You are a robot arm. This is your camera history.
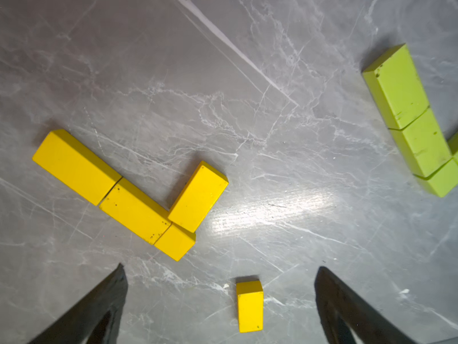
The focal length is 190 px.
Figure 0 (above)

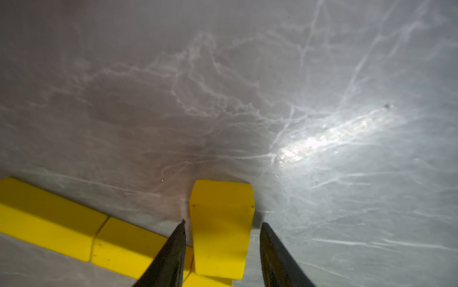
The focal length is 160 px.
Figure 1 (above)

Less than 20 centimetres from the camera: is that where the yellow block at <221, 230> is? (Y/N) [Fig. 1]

Y.

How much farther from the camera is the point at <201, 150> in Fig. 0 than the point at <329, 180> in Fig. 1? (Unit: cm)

9.9 centimetres.

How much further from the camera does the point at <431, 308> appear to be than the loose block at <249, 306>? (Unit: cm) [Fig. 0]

6.4 centimetres.

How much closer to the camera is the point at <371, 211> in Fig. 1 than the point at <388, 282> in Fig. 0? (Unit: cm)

17.8 centimetres.

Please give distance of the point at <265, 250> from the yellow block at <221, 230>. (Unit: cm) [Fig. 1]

2.6 centimetres.

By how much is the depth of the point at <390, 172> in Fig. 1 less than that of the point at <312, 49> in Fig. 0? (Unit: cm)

8.8 centimetres.

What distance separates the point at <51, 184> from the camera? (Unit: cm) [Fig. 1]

9.6 centimetres.

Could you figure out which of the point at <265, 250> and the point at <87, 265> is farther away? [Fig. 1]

The point at <87, 265>.

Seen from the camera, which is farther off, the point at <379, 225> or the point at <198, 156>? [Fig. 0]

The point at <379, 225>.

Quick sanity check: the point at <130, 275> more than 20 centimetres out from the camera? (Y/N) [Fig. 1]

N.

